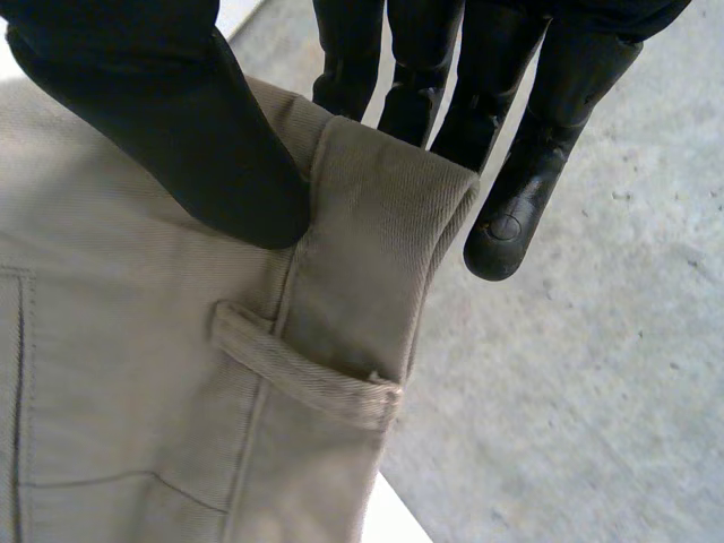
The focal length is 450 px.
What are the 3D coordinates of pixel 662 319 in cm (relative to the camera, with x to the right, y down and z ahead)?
(42.9, 7.3, 62.3)

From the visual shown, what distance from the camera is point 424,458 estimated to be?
2.332 feet

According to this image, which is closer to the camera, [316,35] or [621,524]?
[621,524]

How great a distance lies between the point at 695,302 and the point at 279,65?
80.5cm

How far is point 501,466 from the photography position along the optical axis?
26.49 inches

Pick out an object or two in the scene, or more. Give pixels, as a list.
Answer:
- waistband (362, 214)

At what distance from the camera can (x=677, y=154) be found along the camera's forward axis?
2.079ft

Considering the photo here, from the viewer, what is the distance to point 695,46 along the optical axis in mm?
637

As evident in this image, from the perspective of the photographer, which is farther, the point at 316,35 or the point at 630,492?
the point at 316,35

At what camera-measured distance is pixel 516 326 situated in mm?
685

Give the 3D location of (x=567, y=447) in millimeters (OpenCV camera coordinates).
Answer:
(306, 263, 647)

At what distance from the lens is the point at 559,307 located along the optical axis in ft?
2.189

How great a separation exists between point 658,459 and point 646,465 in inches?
0.70

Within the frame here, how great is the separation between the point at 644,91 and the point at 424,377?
0.546 metres

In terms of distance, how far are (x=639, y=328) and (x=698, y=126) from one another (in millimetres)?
300

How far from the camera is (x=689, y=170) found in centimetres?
62.7

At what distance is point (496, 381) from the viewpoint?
687mm

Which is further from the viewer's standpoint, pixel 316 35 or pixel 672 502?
pixel 316 35
